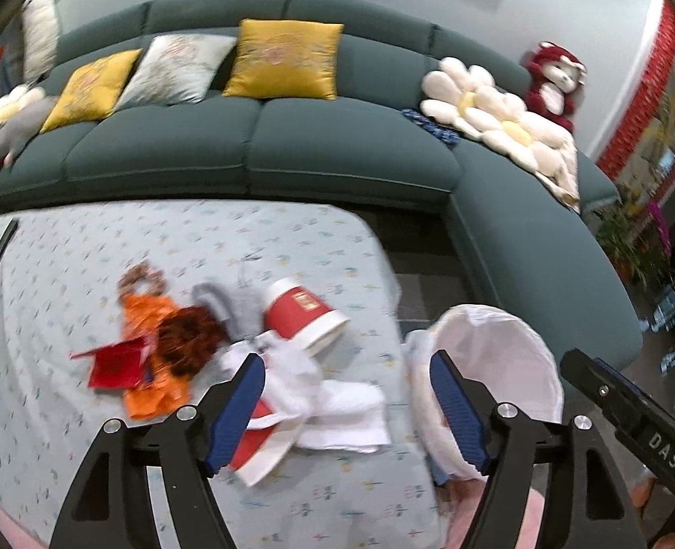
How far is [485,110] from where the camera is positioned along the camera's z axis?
1.074 metres

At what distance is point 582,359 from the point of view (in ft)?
0.356

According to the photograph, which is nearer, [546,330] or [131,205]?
[131,205]

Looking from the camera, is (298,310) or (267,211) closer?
(298,310)

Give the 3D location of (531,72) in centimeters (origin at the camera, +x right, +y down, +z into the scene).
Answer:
(115.3, -123.3, 107.4)

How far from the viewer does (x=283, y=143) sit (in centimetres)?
75.4

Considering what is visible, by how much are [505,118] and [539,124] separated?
0.610ft

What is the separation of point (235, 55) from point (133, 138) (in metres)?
0.579

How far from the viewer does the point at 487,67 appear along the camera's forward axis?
1.067 meters

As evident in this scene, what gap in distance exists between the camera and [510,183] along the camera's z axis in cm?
84.0

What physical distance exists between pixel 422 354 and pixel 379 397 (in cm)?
7.7

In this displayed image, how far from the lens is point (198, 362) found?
0.265 meters

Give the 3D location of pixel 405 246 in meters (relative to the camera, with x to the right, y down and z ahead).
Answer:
(0.280, -0.116, 1.140)

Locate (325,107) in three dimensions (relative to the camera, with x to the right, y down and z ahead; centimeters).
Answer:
(-4.6, -59.8, 89.3)

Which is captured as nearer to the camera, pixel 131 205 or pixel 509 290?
pixel 131 205

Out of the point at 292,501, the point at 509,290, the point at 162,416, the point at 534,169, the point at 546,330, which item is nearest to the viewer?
the point at 292,501

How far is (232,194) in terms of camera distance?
0.847m

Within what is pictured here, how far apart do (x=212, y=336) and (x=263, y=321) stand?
2.47 inches

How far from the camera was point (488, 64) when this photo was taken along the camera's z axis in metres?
1.057

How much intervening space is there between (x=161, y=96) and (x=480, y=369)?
1276 mm

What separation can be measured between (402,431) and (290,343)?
159mm

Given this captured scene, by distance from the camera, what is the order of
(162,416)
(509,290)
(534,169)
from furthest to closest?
(534,169) > (509,290) > (162,416)

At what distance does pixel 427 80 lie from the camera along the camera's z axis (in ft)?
3.453
